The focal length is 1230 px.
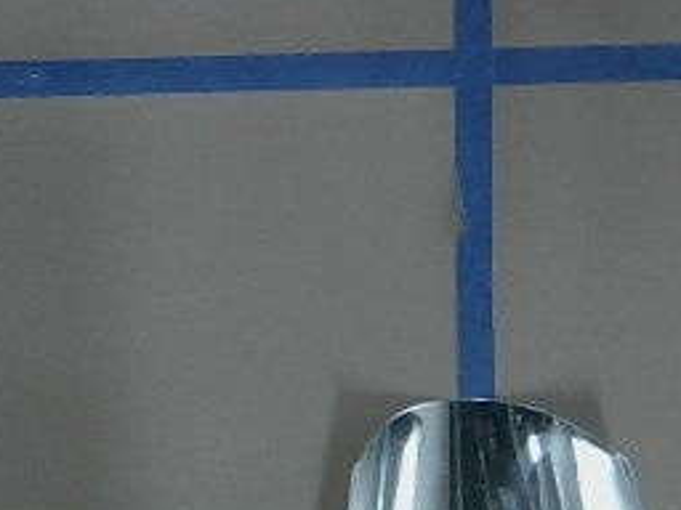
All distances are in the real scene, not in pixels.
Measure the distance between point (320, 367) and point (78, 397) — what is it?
0.219 ft

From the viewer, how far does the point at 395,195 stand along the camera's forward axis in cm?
33.9

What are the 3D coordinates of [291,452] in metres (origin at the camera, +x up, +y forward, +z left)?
(-0.054, 0.337, 0.013)

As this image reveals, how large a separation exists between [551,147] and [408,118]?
0.04m

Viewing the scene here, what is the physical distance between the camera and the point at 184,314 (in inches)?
13.13

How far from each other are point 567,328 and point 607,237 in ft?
0.09

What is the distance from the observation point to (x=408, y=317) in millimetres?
339

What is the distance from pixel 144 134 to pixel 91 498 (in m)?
0.10

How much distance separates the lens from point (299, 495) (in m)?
0.34

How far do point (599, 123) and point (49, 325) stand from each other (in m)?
0.16

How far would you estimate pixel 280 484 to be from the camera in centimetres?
33.6

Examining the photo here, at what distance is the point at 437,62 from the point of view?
33.9 cm

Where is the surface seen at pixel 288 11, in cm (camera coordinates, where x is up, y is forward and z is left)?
(6.6, 33.5, 1.4)

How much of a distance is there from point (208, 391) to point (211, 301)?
0.081 feet

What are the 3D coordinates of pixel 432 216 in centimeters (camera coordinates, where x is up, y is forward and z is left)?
(1.0, 34.0, -2.4)

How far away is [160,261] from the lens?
13.10 inches

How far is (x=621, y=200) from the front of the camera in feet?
1.13

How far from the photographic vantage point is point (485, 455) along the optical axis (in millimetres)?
330
